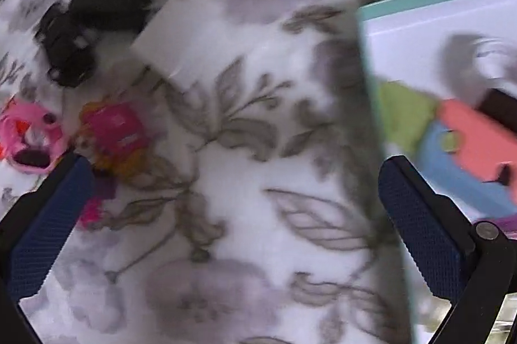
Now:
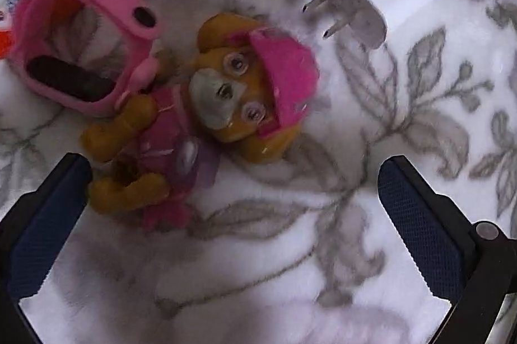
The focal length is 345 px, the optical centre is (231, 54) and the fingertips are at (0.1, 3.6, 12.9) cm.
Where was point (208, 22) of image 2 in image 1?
[82, 110]
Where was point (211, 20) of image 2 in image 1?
[83, 109]
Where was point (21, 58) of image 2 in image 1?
[10, 155]
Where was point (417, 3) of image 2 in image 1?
[191, 57]
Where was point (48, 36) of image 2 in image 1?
[21, 138]
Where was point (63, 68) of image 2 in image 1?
[31, 154]
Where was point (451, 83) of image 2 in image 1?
[251, 94]
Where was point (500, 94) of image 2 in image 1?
[302, 87]
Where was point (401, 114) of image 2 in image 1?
[214, 128]
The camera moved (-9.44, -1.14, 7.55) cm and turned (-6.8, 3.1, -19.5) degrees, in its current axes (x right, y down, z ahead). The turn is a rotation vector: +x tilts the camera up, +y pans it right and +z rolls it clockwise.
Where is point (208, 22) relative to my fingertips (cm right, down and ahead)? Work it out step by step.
In image 1: (82, 110)
Lens distortion: too large to triangulate
Depth ≈ 11.0 cm
Right of the camera = (x − centre x) × depth ÷ focal length = (208 − 231) × 11.0 ÷ 345 = -0.7 cm
Down from the camera = (y − centre y) × depth ÷ focal length = (22 − 54) × 11.0 ÷ 345 = -1.0 cm
From the fingertips = (right, down, depth) − fingertips = (-0.7, -1.0, 11.0) − (0.1, 3.6, 12.9) = (-0.8, -4.6, -1.9) cm
Would closing now pinch that exact spot? no
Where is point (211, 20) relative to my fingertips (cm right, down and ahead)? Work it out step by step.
In image 1: (83, 109)
Lens distortion: too large to triangulate
Depth ≈ 11.0 cm
Right of the camera = (x − centre x) × depth ÷ focal length = (211 − 231) × 11.0 ÷ 345 = -0.6 cm
Down from the camera = (y − centre y) × depth ÷ focal length = (20 − 54) × 11.0 ÷ 345 = -1.1 cm
From the fingertips = (right, down, depth) − fingertips = (-0.6, -1.1, 11.0) − (0.1, 3.6, 12.9) = (-0.7, -4.7, -1.9) cm
Would closing now pinch that exact spot? no
